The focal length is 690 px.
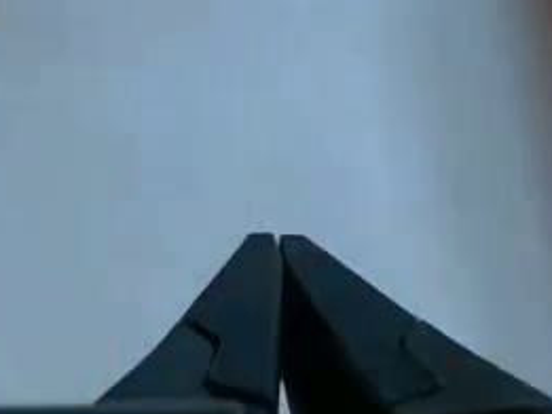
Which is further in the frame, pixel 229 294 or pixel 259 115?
pixel 259 115

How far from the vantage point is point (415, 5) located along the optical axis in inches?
8.95

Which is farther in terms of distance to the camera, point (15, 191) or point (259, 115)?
point (259, 115)

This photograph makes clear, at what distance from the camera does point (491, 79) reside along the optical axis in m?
0.23

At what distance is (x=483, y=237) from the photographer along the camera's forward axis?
22.2cm

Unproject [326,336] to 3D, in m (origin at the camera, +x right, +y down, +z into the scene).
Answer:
(0.005, 0.014, 0.075)

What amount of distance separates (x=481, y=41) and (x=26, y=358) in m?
0.17

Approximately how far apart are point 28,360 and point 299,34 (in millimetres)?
120

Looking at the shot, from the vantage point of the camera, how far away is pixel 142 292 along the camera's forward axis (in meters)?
0.18

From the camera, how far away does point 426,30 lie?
227 millimetres

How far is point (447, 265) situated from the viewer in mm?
215

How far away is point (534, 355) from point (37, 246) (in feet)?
0.50

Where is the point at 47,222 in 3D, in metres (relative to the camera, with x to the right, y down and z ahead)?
(-0.058, 0.004, 0.170)

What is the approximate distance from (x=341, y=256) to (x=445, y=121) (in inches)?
2.34

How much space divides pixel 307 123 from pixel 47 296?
0.290ft

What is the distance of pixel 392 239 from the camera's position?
0.21 meters

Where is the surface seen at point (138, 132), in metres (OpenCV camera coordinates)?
(-0.037, -0.020, 0.183)

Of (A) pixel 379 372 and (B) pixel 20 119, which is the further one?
(B) pixel 20 119

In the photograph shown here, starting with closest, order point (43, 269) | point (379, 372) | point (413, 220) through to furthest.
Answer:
1. point (379, 372)
2. point (43, 269)
3. point (413, 220)

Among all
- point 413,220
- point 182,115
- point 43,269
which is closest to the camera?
point 43,269

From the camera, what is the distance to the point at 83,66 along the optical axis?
0.590 ft

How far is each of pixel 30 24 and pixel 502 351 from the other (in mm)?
168

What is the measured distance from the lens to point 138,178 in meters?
0.18
